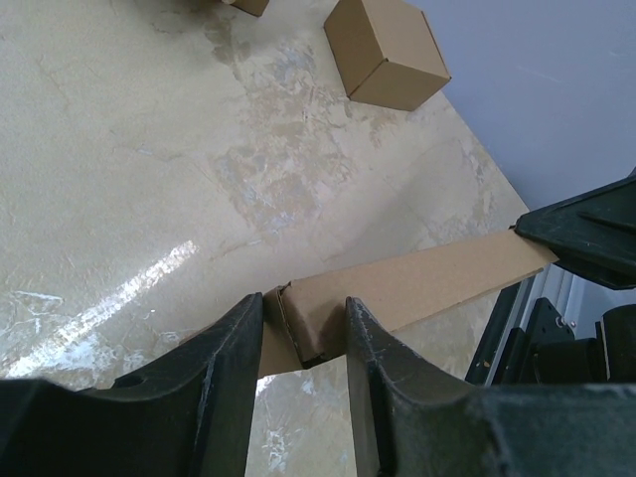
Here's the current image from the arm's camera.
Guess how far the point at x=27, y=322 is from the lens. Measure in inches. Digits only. 7.9
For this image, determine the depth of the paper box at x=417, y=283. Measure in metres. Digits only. 0.178
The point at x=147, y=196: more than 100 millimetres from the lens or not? Yes.
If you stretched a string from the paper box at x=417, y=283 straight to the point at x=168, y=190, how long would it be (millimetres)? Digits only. 185
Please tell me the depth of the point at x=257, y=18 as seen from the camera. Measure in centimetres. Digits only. 38.5
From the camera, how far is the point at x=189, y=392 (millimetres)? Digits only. 66
